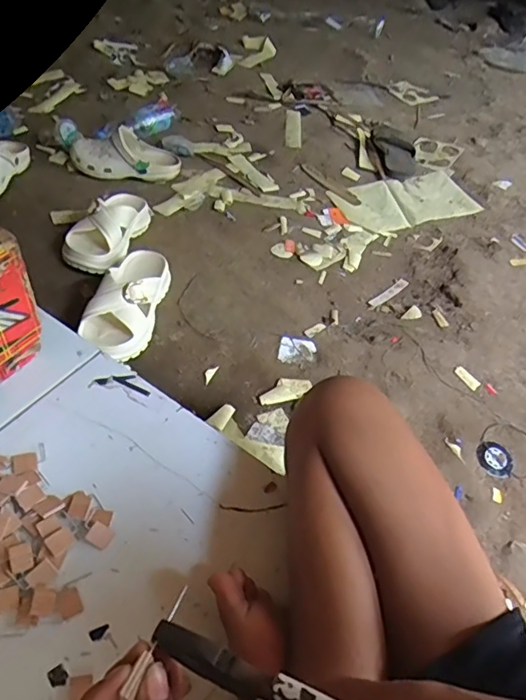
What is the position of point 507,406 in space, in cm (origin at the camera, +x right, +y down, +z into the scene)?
(38.5, 8.9, 83.9)

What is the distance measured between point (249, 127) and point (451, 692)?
1408mm

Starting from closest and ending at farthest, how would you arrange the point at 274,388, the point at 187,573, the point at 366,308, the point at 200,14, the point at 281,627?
the point at 281,627, the point at 187,573, the point at 274,388, the point at 366,308, the point at 200,14

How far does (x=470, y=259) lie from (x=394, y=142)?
1.675 feet

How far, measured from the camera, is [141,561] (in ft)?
1.73

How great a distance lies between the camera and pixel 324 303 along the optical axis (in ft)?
3.38

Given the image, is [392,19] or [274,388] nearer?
[274,388]

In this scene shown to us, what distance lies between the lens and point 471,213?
1270 millimetres

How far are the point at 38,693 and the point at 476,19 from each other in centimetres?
270.2

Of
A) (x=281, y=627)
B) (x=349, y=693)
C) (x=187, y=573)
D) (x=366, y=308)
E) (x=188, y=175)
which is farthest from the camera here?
(x=188, y=175)

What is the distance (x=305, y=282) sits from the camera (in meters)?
1.06

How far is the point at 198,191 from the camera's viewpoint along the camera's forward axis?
3.977 feet

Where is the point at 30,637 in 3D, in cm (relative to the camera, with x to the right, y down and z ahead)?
(-20.4, 25.3, 46.8)

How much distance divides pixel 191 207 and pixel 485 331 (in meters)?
0.66

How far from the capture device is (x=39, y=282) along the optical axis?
910 mm

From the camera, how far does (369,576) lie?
44.8 centimetres

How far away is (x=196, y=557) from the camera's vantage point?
1.756ft

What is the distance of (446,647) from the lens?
41.2 centimetres

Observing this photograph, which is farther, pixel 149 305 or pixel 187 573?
pixel 149 305

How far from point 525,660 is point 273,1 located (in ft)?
7.63

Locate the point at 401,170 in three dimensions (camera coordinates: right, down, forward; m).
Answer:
(0.349, -0.454, 1.347)

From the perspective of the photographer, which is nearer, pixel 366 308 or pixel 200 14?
pixel 366 308

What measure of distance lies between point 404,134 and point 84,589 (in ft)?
4.55
